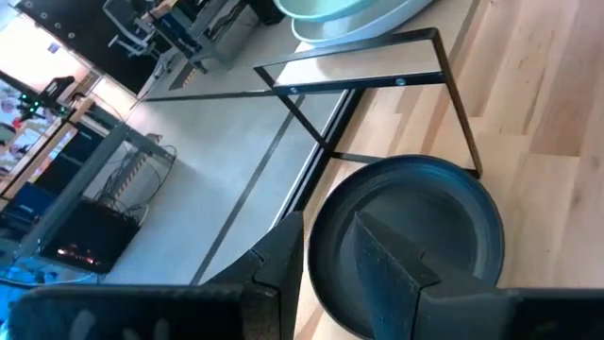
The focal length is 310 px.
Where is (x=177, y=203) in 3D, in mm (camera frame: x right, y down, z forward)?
(-1018, 251, 2460)

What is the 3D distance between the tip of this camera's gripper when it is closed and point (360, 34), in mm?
205

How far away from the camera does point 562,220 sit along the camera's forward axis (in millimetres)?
257

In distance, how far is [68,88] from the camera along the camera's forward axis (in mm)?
2671

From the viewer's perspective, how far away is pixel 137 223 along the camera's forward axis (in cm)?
265.2

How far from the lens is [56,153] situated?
8.634ft

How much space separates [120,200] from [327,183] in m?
3.077

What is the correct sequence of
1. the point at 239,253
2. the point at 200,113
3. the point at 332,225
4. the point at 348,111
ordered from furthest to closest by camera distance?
1. the point at 200,113
2. the point at 239,253
3. the point at 348,111
4. the point at 332,225

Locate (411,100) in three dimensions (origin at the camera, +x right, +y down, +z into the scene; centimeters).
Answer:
(15.0, -10.1, 42.8)

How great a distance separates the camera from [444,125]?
375mm

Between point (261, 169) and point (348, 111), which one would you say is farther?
point (261, 169)

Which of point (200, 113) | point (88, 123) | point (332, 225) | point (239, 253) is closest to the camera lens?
point (332, 225)

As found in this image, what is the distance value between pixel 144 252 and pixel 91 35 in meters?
3.122

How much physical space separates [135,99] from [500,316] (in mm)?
5051

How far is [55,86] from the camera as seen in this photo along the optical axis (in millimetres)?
2623

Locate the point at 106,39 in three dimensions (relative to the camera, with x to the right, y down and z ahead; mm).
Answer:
(-2575, -1732, 3933)

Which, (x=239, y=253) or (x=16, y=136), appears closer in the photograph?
(x=239, y=253)

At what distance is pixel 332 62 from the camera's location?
30.6cm

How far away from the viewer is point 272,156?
206.2cm

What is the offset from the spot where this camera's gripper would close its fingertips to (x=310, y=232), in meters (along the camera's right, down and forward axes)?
(-0.002, 0.052, 0.254)

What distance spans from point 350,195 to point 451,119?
154 mm

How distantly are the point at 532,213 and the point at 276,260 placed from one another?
0.292 m

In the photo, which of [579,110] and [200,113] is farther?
[200,113]

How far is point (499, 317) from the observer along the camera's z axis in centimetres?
4.0

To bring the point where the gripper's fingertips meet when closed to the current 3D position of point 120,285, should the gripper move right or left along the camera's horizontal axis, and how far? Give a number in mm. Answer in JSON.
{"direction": "left", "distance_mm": 33}

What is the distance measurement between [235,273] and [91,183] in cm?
318.0

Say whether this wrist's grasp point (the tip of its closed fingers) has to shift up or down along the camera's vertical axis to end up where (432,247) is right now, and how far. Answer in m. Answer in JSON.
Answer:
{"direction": "down", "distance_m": 0.055}
